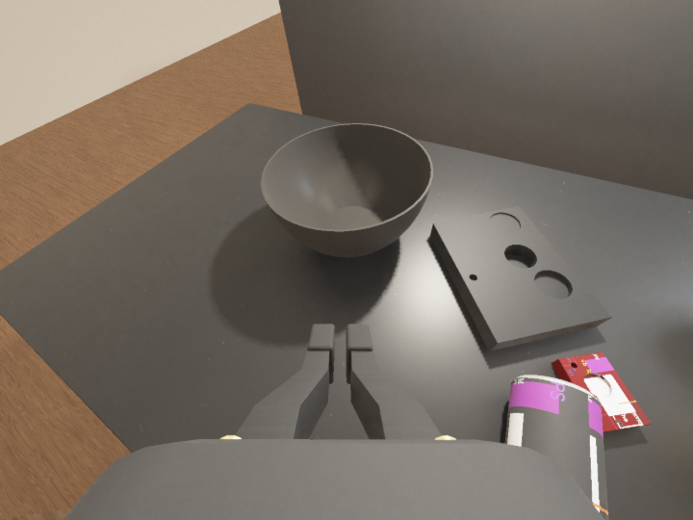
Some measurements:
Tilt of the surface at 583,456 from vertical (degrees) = 79
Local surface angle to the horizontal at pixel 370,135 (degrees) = 84
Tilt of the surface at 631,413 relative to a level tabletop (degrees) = 0
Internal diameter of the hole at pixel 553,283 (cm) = 5
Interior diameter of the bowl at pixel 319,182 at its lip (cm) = 24
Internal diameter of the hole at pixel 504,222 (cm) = 5
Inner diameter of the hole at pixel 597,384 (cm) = 3
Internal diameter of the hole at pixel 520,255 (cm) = 4
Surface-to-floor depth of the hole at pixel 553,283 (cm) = 1
